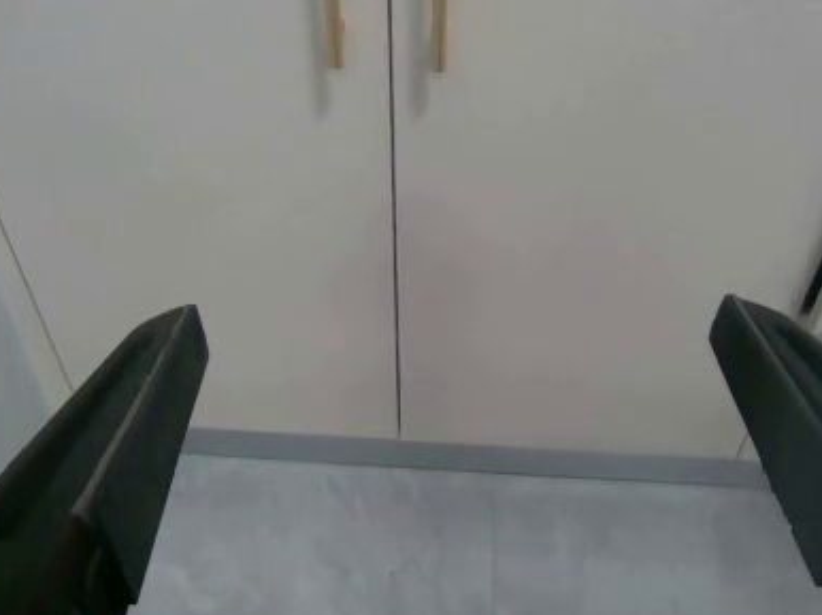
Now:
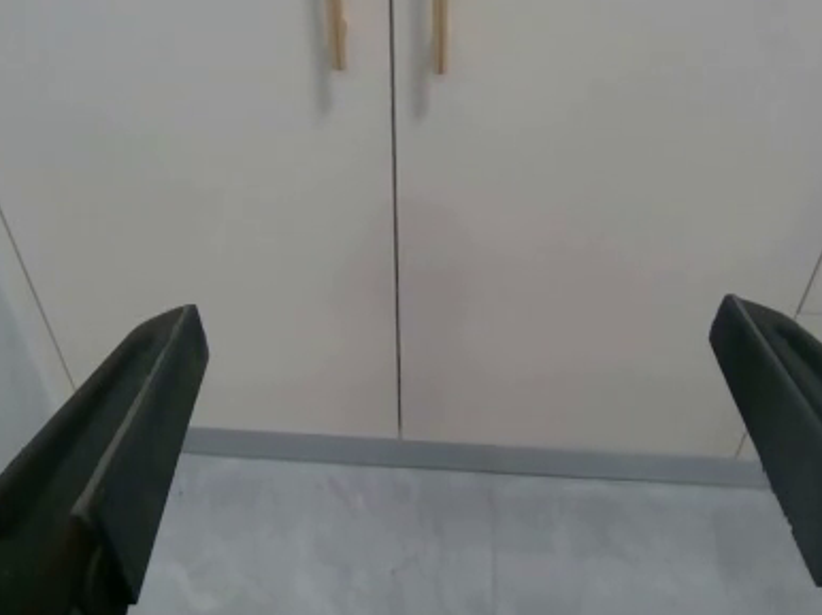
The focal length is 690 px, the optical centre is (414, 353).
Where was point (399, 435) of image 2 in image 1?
[398, 435]
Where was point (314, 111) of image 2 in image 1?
[311, 110]
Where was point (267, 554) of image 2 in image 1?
[265, 555]
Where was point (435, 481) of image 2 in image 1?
[434, 482]
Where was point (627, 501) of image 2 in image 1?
[627, 501]
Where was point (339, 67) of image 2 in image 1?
[337, 65]
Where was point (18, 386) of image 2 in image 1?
[14, 386]
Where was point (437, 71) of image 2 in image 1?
[436, 69]
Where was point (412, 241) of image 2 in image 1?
[411, 241]
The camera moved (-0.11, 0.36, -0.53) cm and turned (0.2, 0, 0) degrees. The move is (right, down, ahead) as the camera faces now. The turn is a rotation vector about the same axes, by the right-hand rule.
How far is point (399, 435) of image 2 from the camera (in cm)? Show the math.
Match in image 1: (398, 435)
Lens distortion: small
Corrected for the turn = (398, 435) rotated by (-0.2, 0, 0) degrees = (398, 437)
Parallax in y = 437 - 435 = 2 px, too small to triangulate
Depth by eye ~ 89.2 cm
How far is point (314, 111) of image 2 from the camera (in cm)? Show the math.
Match in image 1: (311, 110)
Lens distortion: small
Corrected for the turn = (311, 110) rotated by (-0.2, 0, 0) degrees = (311, 113)
Parallax in x = 311 - 314 = -3 px, too small to triangulate
Depth by eye ~ 61.2 cm
